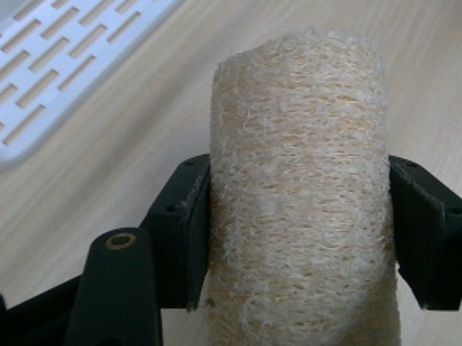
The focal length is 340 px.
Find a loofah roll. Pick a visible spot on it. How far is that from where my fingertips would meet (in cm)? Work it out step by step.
Where the fingertips would meet: pixel (295, 181), depth ≈ 11.4 cm
Loofah roll: pixel (302, 292), depth ≈ 6.0 cm
Forward = object depth - fingertip depth = 6.0 - 11.4 = -5.4 cm
Right of the fingertips ≈ -0.3 cm
Down from the fingertips ≈ 1.6 cm
Straight-line distance = sqrt(forward^2 + right^2 + down^2) = sqrt((-5.4)^2 + (-0.3)^2 + 1.6^2) = 5.6 cm
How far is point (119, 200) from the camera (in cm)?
13.8
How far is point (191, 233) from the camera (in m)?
0.07
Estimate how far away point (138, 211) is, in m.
0.14
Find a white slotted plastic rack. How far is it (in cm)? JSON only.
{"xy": [36, 38], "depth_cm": 15.9}
